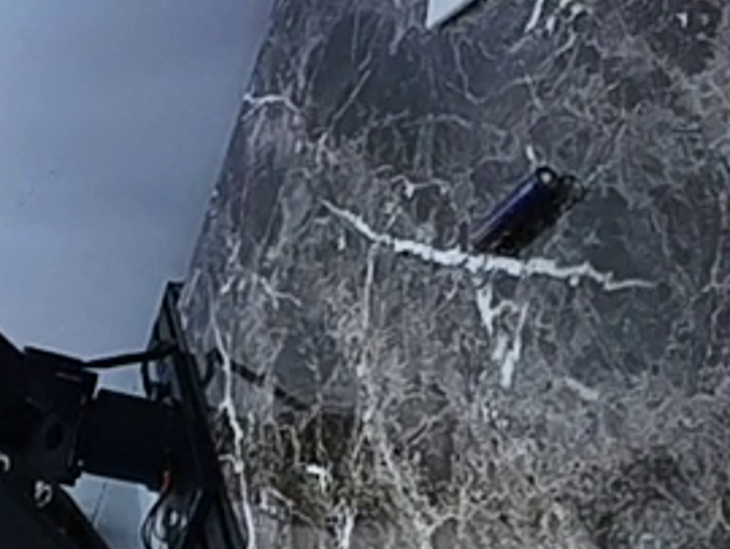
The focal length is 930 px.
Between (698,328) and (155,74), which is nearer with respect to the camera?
(698,328)

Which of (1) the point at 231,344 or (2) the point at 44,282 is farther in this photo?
(2) the point at 44,282

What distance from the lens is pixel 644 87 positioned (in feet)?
0.882

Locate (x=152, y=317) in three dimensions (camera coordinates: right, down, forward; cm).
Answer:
(-19.2, 4.1, 83.0)

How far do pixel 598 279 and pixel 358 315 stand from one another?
0.173 m

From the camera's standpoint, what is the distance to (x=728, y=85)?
0.766 ft

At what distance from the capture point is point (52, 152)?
748 millimetres

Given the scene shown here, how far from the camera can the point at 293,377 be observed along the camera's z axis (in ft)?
1.597

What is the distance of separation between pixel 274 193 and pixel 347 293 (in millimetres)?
171

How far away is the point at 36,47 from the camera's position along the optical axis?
2.340 ft

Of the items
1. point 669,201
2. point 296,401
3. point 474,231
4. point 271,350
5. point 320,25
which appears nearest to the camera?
point 669,201

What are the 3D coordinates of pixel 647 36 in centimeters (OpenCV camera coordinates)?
(8.8, -7.1, 27.0)

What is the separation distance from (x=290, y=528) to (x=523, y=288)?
197 mm

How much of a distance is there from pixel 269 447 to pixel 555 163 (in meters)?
0.256

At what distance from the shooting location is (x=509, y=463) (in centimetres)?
29.2

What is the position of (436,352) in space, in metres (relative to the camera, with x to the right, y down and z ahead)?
(0.027, 0.030, 0.352)

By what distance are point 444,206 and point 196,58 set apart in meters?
0.446

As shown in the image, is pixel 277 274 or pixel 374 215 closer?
pixel 374 215

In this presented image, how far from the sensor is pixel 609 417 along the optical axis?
25.3 cm

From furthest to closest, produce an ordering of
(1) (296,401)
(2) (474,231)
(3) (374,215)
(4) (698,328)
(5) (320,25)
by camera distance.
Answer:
1. (5) (320,25)
2. (1) (296,401)
3. (3) (374,215)
4. (2) (474,231)
5. (4) (698,328)

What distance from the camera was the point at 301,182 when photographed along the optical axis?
0.549m

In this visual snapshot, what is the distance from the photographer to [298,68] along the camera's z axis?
0.613 metres

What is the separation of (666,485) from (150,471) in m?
0.456
